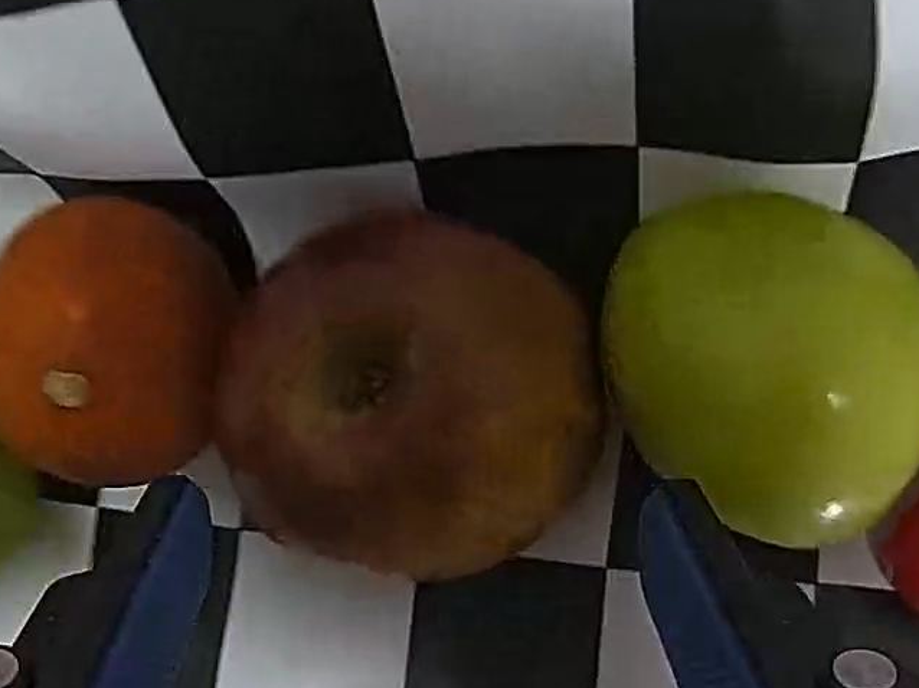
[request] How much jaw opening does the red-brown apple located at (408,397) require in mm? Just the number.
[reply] 63
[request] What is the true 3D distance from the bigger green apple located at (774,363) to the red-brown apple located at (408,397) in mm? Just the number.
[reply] 54
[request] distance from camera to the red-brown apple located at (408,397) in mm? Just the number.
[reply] 129
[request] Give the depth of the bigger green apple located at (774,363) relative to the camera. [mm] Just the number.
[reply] 120
